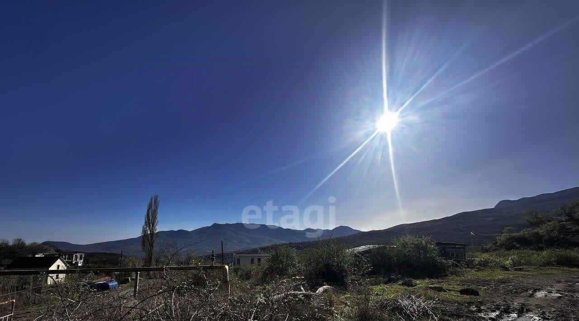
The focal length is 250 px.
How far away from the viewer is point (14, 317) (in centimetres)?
915

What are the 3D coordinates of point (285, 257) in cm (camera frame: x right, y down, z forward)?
(-30, 682, 1797)

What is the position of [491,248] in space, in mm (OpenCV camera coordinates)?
(26626, 11599, 33562)

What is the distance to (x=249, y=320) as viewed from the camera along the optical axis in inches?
85.2

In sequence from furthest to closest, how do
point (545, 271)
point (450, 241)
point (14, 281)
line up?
point (450, 241), point (545, 271), point (14, 281)

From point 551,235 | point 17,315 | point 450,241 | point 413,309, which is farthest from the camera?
point 450,241

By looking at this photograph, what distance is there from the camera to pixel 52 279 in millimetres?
2621

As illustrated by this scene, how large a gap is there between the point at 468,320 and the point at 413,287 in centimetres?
625

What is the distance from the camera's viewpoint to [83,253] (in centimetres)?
4100

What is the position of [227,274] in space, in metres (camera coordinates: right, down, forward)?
(-1.03, 1.90, 4.24)

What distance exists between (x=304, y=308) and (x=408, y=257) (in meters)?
20.3

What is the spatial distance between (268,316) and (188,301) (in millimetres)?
870

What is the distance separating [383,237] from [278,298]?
85.0ft

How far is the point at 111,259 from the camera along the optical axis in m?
31.8

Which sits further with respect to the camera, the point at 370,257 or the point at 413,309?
the point at 370,257

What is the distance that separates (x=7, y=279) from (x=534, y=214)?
199ft

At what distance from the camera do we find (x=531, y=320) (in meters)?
6.49

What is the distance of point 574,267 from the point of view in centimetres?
1711

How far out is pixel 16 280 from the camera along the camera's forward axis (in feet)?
42.3

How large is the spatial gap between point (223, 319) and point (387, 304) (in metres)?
6.56

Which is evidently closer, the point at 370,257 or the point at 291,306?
the point at 291,306

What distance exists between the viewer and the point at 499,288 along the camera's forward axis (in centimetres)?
1091

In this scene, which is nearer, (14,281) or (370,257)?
(14,281)
